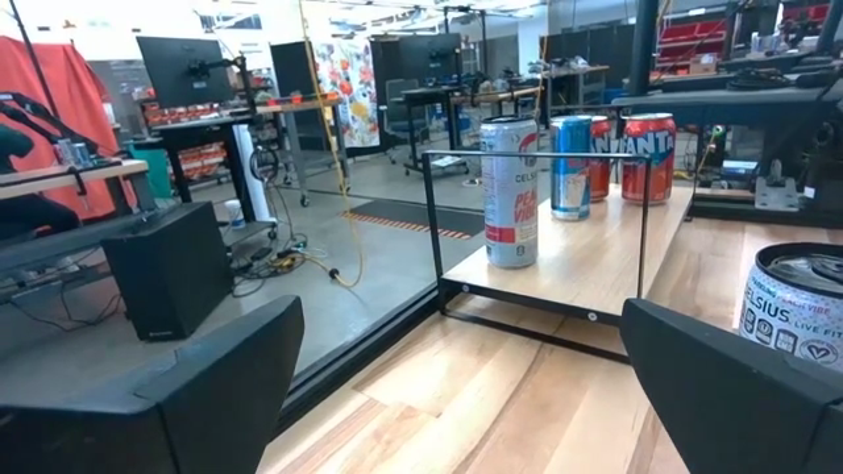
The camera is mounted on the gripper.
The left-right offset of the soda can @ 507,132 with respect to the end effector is 68 mm right.
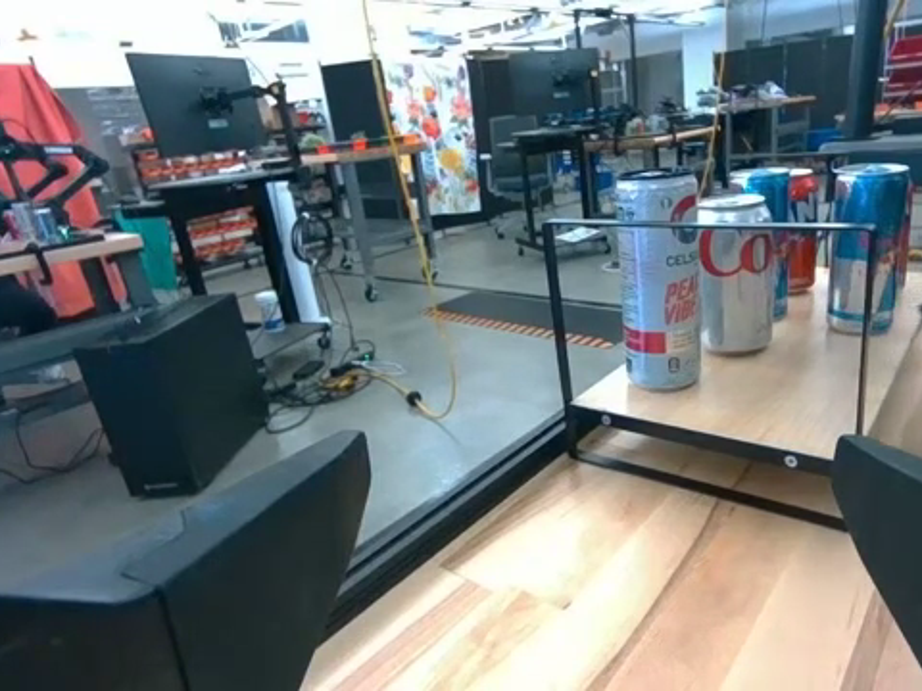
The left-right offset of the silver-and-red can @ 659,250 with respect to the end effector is 67 mm right.
